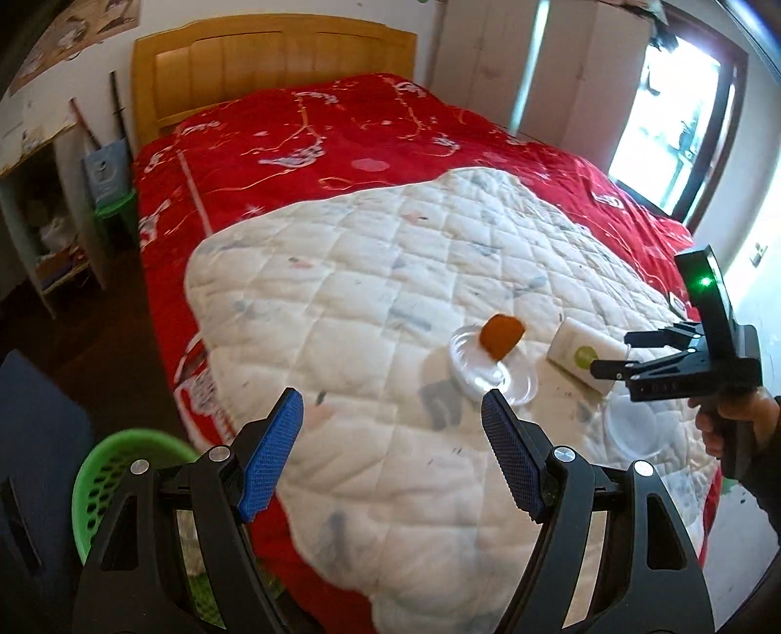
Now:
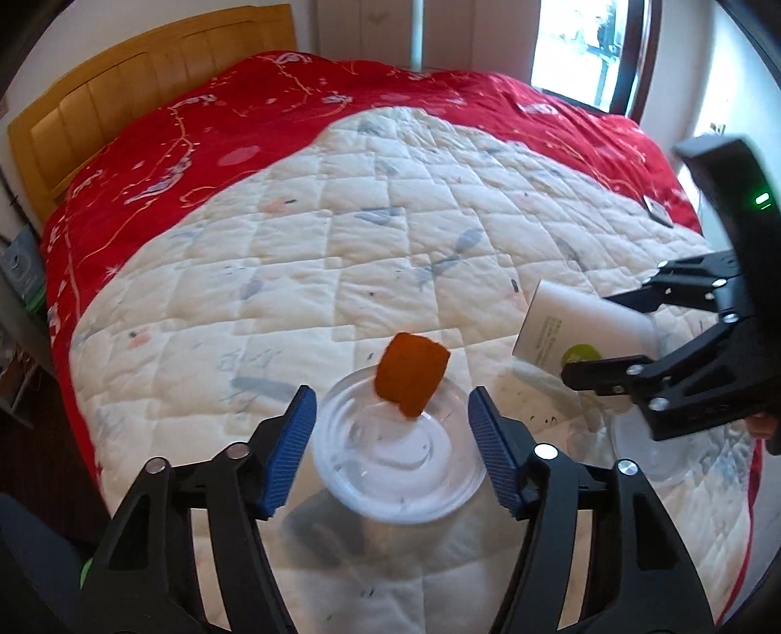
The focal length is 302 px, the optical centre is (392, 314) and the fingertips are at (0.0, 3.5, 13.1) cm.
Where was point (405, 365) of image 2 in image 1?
[501, 329]
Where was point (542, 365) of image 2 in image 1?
[563, 358]
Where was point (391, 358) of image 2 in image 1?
[491, 324]
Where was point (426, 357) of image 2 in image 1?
[513, 329]
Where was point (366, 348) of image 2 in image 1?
[471, 320]
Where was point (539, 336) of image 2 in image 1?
[562, 342]
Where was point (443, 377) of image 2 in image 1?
[515, 346]
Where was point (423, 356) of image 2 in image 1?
[511, 327]
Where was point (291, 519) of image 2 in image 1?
[423, 391]
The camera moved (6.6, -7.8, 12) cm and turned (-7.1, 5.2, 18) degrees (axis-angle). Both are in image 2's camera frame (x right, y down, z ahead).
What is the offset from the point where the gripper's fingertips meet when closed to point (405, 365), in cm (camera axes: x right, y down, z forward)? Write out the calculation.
Match in image 1: (501, 329)
Lens distortion: small
With the camera's turn undone = (501, 329) rotated by (7.1, -5.2, -18) degrees = (466, 263)
Parallax in y = 263 − 365 = -102 px
Pixels from centre = 263 − 314 = -51 px
Depth = (focal length × move down − pixels from centre × move ahead) / parallax = (302 × (-7.8) − (-51) × 12) / (-102) = (-2355.6 − (-612)) / (-102) = -1743.6 / (-102) = 17.1 cm
Right of the camera = (x − centre x) × depth / focal length = (405 − 392) × 17.1 / 302 = 0.7 cm
Down from the camera = (y − centre y) × depth / focal length = (365 − 314) × 17.1 / 302 = 2.9 cm
Offset = (right, down, depth) − fingertips = (0.7, 2.9, 17.1) − (0.0, 3.5, 13.1) = (0.7, -0.6, 4.0) cm
Is that point where the fingertips would close? no
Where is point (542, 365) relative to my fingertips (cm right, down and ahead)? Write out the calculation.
Match in image 1: (563, 358)
Lens distortion: too large to triangulate
Depth ≈ 16.0 cm
Right of the camera ≈ 8.8 cm
Down from the camera ≈ 3.0 cm
Offset = (right, down, depth) − fingertips = (8.8, 3.0, 16.0) − (0.0, 3.5, 13.1) = (8.8, -0.5, 2.9) cm
Is that point where the fingertips would close? no
